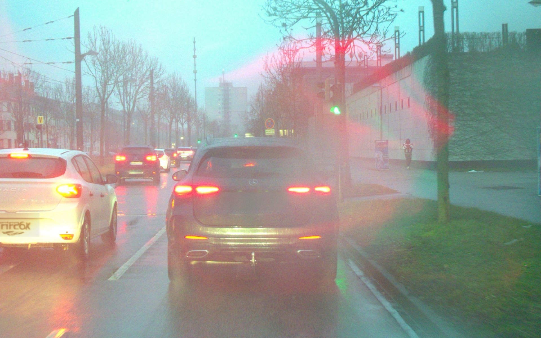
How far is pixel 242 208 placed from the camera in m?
9.57

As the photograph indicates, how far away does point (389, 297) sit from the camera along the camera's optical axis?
9480 millimetres

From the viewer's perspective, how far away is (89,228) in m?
11.9

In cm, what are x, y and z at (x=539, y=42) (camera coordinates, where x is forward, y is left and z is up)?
(4870, -1365, 615)

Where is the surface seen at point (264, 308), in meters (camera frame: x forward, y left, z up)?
(9.48, 0.04, -1.39)

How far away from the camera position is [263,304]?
31.1ft

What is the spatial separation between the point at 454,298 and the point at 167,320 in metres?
2.73

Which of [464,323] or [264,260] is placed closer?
[464,323]

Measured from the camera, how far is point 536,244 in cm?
1217

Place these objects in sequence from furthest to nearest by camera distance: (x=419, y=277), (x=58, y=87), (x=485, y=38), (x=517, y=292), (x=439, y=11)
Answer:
(x=58, y=87) → (x=485, y=38) → (x=439, y=11) → (x=419, y=277) → (x=517, y=292)

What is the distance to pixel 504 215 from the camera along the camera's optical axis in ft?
52.8

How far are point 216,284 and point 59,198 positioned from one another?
3.23m

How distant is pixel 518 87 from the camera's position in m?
48.1

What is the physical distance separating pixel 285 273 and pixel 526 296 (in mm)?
2332

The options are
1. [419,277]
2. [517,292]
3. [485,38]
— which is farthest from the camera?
[485,38]

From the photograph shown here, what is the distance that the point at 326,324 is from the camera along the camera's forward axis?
9.43 metres

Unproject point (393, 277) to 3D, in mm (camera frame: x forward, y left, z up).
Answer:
(10444, -1350, -1197)

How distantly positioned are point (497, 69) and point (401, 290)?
132ft

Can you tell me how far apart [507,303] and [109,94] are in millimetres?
52177

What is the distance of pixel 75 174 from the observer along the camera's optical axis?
12.1 m

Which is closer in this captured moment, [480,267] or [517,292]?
[517,292]

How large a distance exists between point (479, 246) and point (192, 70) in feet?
16.7

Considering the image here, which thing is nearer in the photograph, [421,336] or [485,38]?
[421,336]
